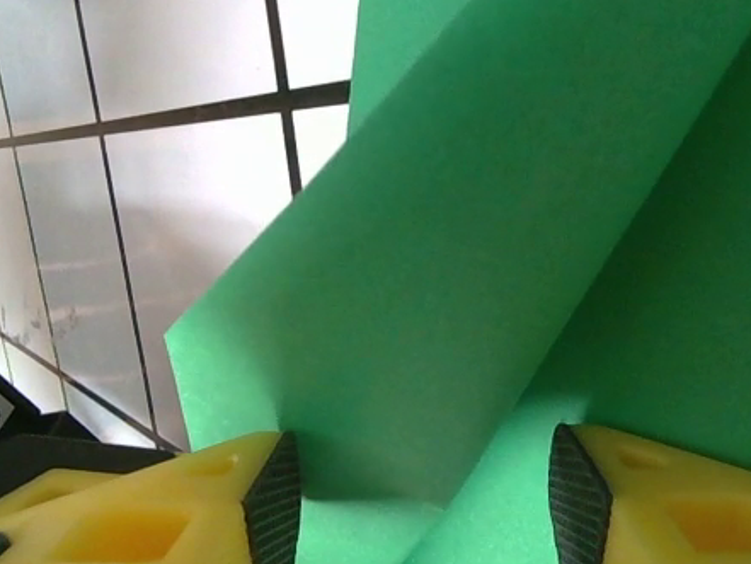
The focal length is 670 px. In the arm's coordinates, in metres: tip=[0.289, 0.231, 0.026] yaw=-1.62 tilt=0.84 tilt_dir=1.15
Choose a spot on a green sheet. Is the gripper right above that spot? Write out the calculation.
Green sheet: at (384, 326)
Where the gripper would land: (426, 463)
Error right in the picture ≈ 0.003 m
Error up in the picture ≈ 0.023 m
Picture right, in the arm's axes = (cos(yaw), sin(yaw)) = (cos(-1.62), sin(-1.62)) = (-0.049, -0.999)
Picture up, in the arm's axes = (-sin(yaw), cos(yaw)) = (0.999, -0.049)
Move = error right × picture right + error up × picture up = 0.003 × (-0.049, -0.999) + 0.023 × (0.999, -0.049) = (0.023, -0.004) m
New position = tip + move = (0.289, 0.231) + (0.023, -0.004) = (0.312, 0.227) m
Length of the move = √(0.023² + (-0.004)²) = 0.023 m
Lined up (within 0.02 m)? 0.023 ≥ 0.02, so no
